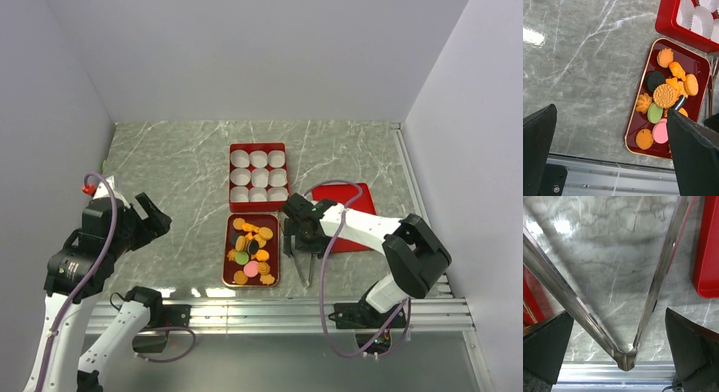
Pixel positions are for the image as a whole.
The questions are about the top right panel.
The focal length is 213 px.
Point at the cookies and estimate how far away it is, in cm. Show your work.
Location: (665, 95)
Endpoints: (655, 88), (674, 103)
Span in the image = √((674 - 655)² + (103 - 88)²) = 24 px
Actual span ≈ 4.7 cm
Depth = focal length × actual span / span in the image = 213 × 4.7 / 24 = 41.7 cm
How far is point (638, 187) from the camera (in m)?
0.447
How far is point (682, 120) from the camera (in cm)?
11.6
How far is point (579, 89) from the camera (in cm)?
38.6
